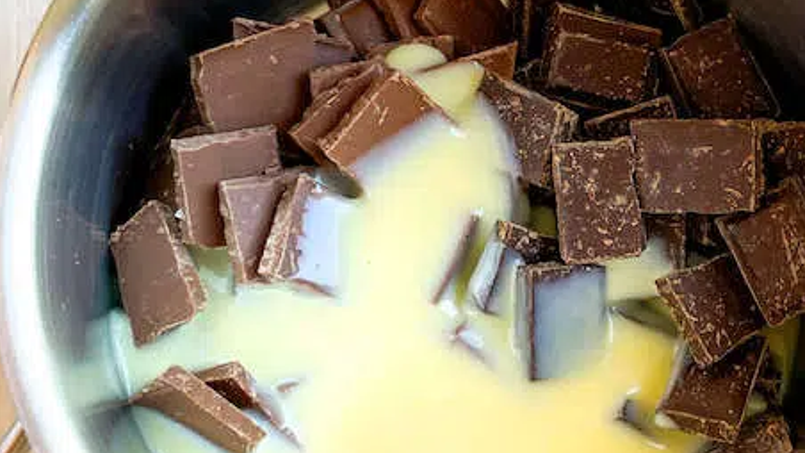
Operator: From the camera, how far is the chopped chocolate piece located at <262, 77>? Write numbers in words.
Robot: forty-one centimetres
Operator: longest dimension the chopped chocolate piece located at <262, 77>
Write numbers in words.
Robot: three centimetres
